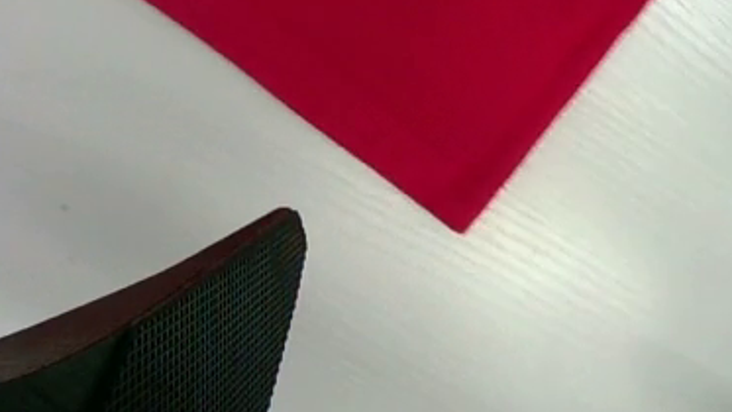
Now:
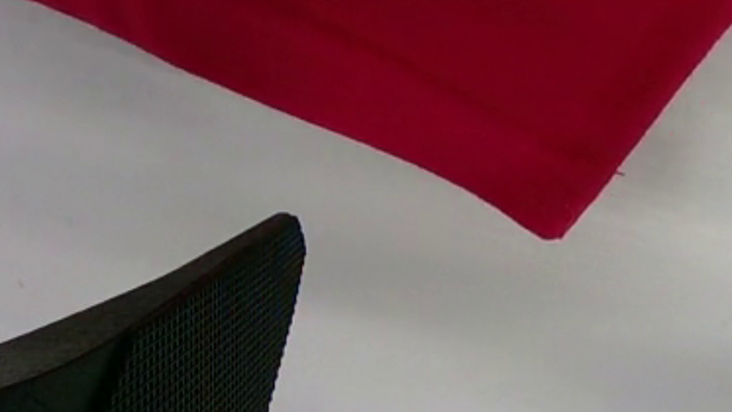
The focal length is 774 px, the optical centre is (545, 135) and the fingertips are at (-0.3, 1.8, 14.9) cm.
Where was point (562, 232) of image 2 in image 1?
[468, 228]
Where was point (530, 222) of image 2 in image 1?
[450, 217]
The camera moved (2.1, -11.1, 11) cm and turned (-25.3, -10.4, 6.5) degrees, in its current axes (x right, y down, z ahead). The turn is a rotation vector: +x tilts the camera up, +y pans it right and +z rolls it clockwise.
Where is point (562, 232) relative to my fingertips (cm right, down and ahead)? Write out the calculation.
Match in image 1: (468, 228)
Lens distortion: small
Corrected for the turn = (468, 228) rotated by (25.3, 10.4, -6.5) degrees = (602, -123)
Shift in y = -123 - 232 = -355 px
Pixels from centre = -123 - 135 = -258 px
Depth = (focal length * move down - pixels from centre * move ahead) / shift = (774 * (-11.1) - (-258) * 11) / (-355) = (-8591.4 - (-2838)) / (-355) = -5753.4 / (-355) = 16.2 cm
Right of the camera = (x - centre x) * depth / focal length = (562 - 545) * 16.2 / 774 = 0.4 cm
Down from the camera = (y - centre y) * depth / focal length = (232 - 135) * 16.2 / 774 = 2.0 cm
From the fingertips = (right, down, depth) - fingertips = (0.4, 2.0, 16.2) - (-0.3, 1.8, 14.9) = (0.7, 0.2, 1.3) cm
Between the fingers? maybe
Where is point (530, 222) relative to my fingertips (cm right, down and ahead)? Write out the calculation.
Match in image 1: (450, 217)
Lens distortion: small
Corrected for the turn = (450, 217) rotated by (25.3, 10.4, -6.5) degrees = (582, -132)
Shift in y = -132 - 222 = -354 px
Pixels from centre = -132 - 135 = -267 px
Depth = (focal length * move down - pixels from centre * move ahead) / shift = (774 * (-11.1) - (-267) * 11) / (-354) = (-8591.4 - (-2937)) / (-354) = -5654.4 / (-354) = 16.0 cm
Right of the camera = (x - centre x) * depth / focal length = (530 - 545) * 16.0 / 774 = -0.3 cm
Down from the camera = (y - centre y) * depth / focal length = (222 - 135) * 16.0 / 774 = 1.8 cm
From the fingertips = (right, down, depth) - fingertips = (-0.3, 1.8, 16.0) - (-0.3, 1.8, 14.9) = (0.0, 0.0, 1.1) cm
Between the fingers? maybe
